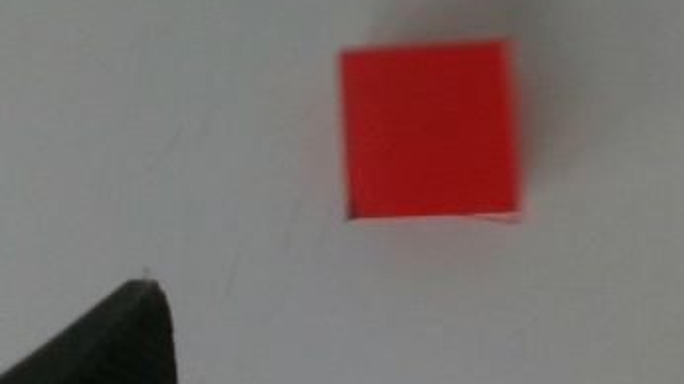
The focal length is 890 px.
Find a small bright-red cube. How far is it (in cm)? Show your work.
Pixel: (427, 101)
Edges: (425, 44), (434, 214)
Apparent size = sqrt((434 - 425)^2 + (214 - 44)^2) = 170 px
Physical size: about 4.8 cm
Distance from the camera = focal length * physical size / apparent size = 890 * 4.8 / 170 = 25.1 cm
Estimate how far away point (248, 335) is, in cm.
30.3
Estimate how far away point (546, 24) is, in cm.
30.8
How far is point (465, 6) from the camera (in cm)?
31.0
